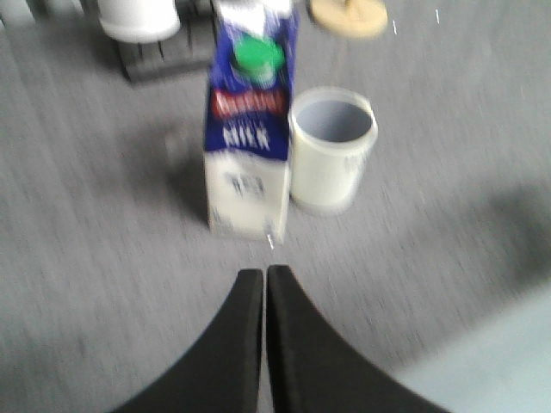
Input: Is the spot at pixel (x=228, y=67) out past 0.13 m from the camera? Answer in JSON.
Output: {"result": true}
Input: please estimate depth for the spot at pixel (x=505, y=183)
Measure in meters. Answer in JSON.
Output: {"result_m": 0.484}
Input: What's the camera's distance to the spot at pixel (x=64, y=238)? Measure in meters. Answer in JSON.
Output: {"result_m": 0.415}
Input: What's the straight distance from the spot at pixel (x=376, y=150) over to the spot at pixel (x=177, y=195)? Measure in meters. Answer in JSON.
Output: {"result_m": 0.243}
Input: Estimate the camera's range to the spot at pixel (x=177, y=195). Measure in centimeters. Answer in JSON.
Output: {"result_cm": 46.0}
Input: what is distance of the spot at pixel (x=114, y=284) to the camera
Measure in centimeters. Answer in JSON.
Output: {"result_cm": 38.9}
